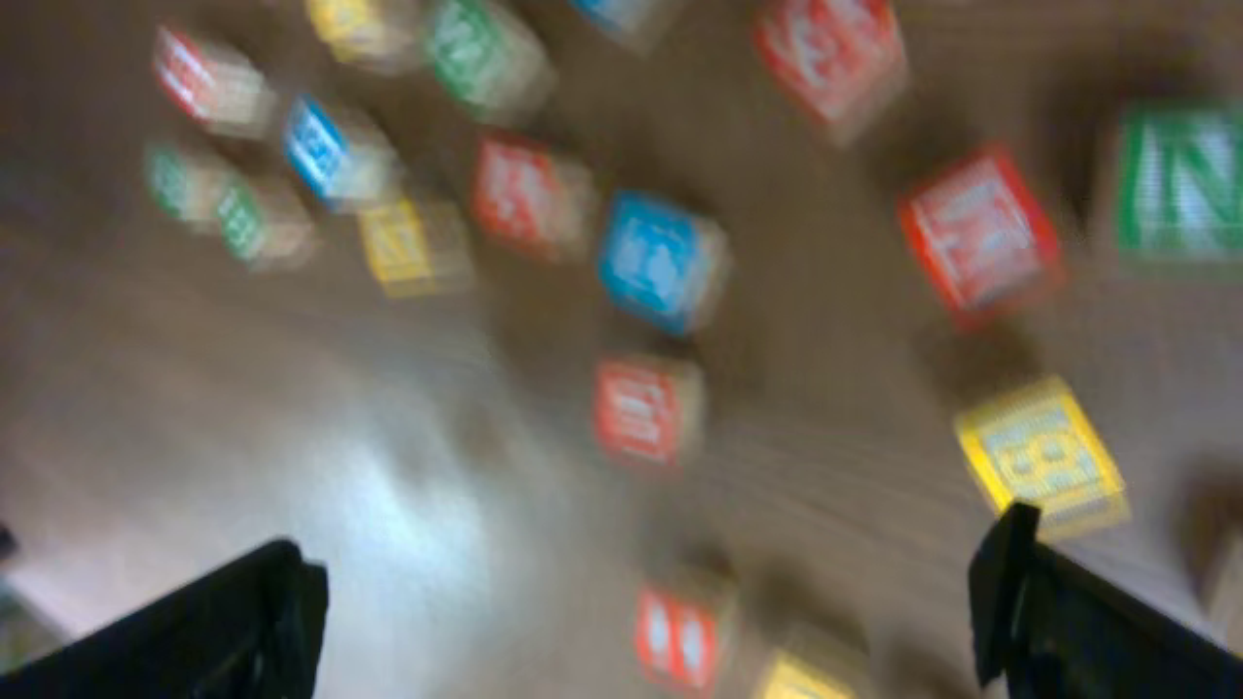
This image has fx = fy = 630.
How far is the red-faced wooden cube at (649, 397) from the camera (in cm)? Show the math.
Physical size ≈ 3.7 cm
Edges: (643, 458), (654, 360)
Size in pixels = √((654 - 643)² + (458 - 360)²) = 99 px
Depth = focal length · physical size / size in pixels = 630 · 3.7 / 99 = 23.5 cm
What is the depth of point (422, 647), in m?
0.358
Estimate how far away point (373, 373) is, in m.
0.335
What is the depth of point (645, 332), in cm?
25.7
